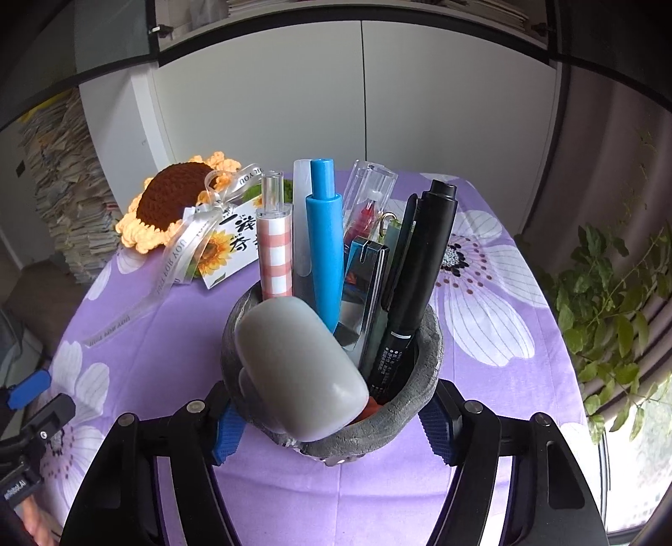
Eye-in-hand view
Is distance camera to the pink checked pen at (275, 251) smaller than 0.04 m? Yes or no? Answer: No
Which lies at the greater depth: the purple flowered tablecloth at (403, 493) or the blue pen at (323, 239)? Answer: The purple flowered tablecloth is deeper.
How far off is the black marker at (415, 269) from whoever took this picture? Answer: About 0.079 m.
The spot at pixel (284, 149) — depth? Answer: Maybe 0.576 m.
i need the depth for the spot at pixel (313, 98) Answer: Close to 0.475 m.
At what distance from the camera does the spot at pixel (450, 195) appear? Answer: It's roughly 0.074 m from the lens.
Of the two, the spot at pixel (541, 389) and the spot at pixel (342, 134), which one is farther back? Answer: The spot at pixel (342, 134) is the more distant one.
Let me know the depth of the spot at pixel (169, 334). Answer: It's 0.209 m away.
